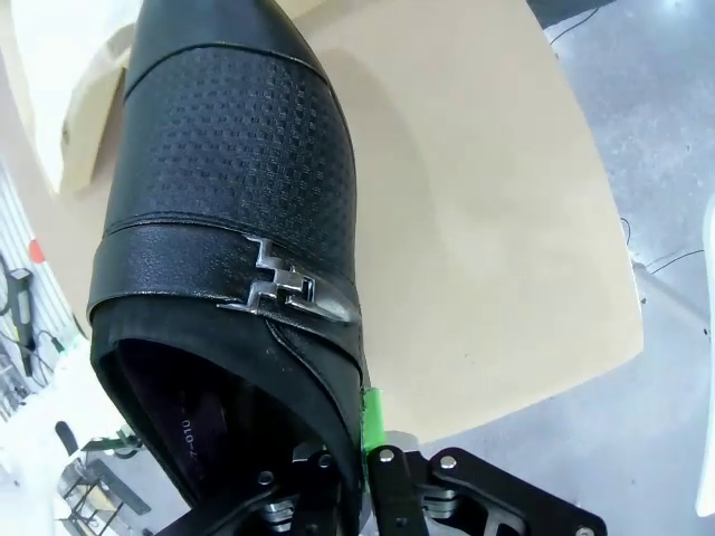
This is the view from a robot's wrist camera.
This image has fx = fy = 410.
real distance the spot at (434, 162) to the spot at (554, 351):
197 mm.
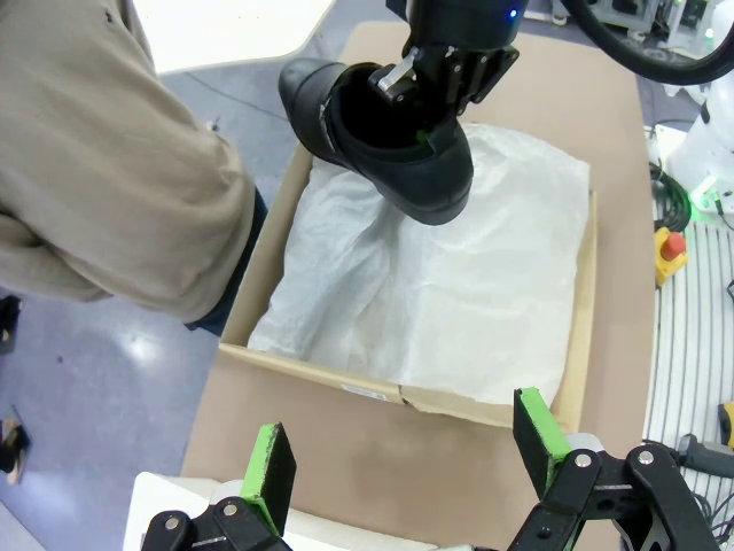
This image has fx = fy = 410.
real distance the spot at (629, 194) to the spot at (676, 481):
604 mm.
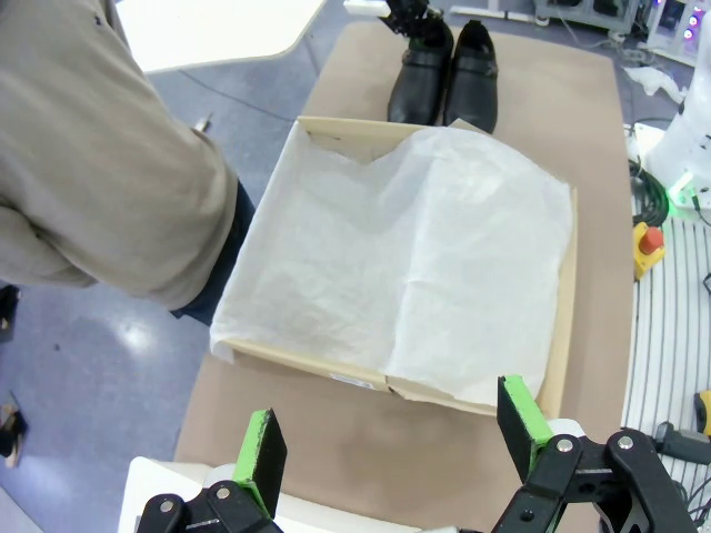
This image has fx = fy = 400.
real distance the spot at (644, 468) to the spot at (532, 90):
734 mm.
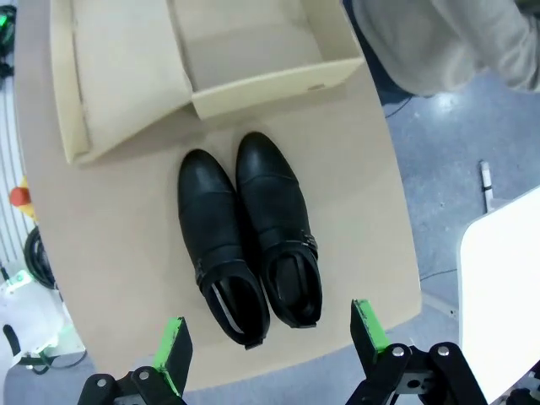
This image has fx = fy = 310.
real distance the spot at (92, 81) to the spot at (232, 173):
283 mm.
